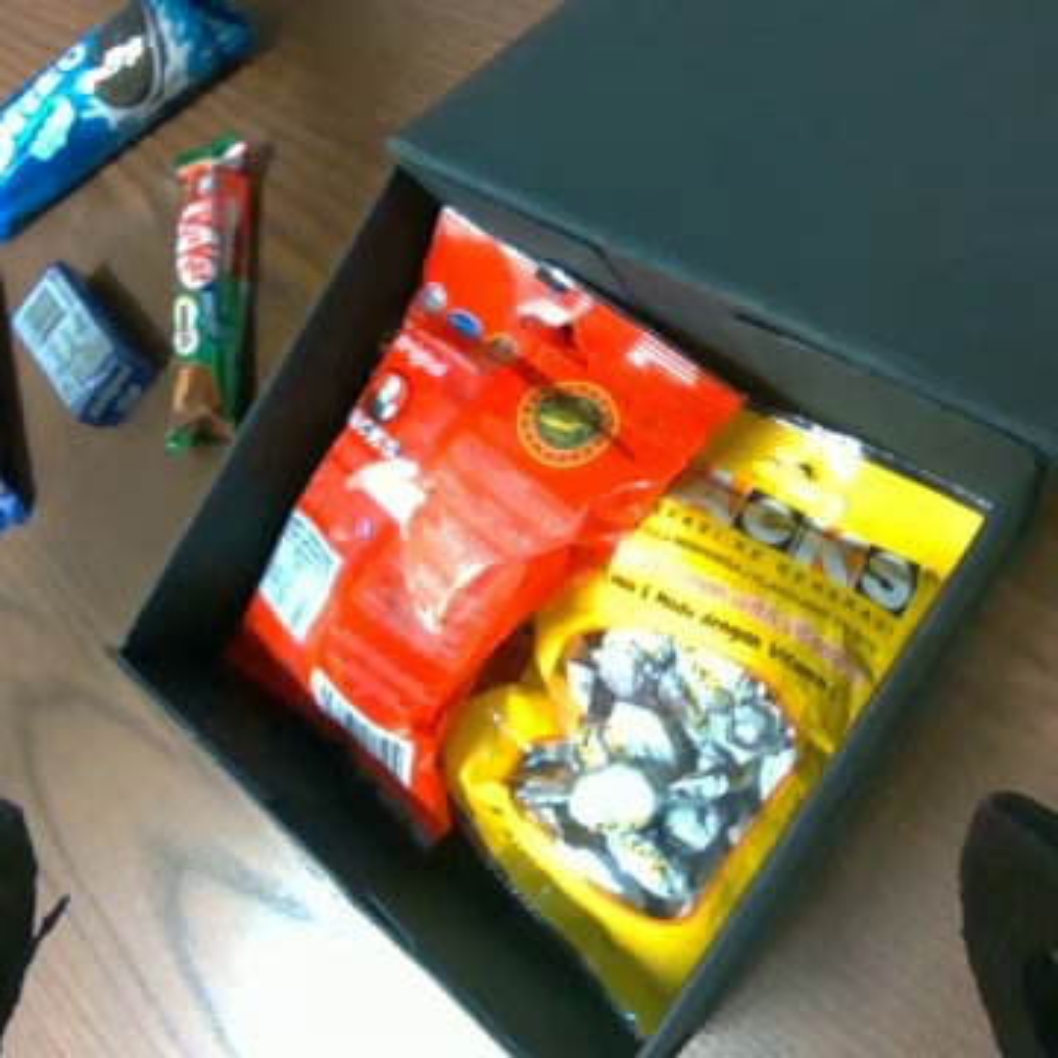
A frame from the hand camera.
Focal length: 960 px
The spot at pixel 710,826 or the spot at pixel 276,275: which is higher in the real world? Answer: the spot at pixel 710,826
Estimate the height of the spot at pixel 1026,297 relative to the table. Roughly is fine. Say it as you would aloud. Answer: seven centimetres
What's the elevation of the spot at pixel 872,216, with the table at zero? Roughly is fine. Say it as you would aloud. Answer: six centimetres
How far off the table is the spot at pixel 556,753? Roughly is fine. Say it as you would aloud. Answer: four centimetres
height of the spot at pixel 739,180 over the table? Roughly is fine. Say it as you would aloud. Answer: seven centimetres
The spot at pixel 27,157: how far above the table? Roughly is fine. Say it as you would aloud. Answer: three centimetres
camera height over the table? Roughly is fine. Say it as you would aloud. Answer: thirty centimetres
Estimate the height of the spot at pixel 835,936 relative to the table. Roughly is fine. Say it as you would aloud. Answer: zero centimetres
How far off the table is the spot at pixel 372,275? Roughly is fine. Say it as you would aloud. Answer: six centimetres
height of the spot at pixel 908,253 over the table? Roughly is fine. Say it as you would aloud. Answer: seven centimetres
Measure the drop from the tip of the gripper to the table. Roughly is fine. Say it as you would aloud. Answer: twenty-one centimetres
